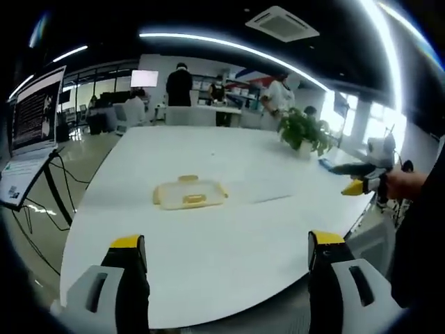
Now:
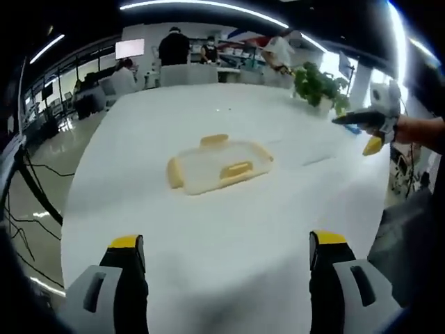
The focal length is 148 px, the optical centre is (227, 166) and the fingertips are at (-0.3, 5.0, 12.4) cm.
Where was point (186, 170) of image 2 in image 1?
[164, 194]
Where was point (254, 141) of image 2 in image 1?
[217, 181]
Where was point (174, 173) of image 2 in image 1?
[156, 195]
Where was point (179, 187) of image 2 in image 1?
[157, 204]
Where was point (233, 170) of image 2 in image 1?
[192, 198]
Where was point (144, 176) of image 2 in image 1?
[138, 193]
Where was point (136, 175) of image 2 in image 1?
[133, 192]
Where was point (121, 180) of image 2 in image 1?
[122, 193]
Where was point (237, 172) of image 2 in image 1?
[194, 201]
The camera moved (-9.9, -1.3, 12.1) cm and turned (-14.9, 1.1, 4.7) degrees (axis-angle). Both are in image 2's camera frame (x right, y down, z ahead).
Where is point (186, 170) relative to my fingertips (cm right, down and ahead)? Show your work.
Match in image 1: (164, 194)
Lens distortion: too large to triangulate
Depth by eye ~ 25.3 cm
Right of the camera = (x - centre x) * depth / focal length = (186 - 227) * 25.3 / 148 = -7.0 cm
Down from the camera = (y - centre y) * depth / focal length = (170 - 166) * 25.3 / 148 = 0.7 cm
From the fingertips = (right, down, depth) - fingertips = (-7.0, 0.7, 25.3) - (-0.3, 5.0, 12.4) = (-6.7, -4.3, 12.9) cm
Between the fingers? no
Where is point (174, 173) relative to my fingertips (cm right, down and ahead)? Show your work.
Match in image 1: (156, 195)
Lens distortion: too large to triangulate
Depth by eye ~ 24.3 cm
Right of the camera ~ -9.1 cm
Down from the camera ~ 1.2 cm
From the fingertips = (right, down, depth) - fingertips = (-9.1, 1.2, 24.3) - (-0.3, 5.0, 12.4) = (-8.8, -3.8, 11.9) cm
Between the fingers? no
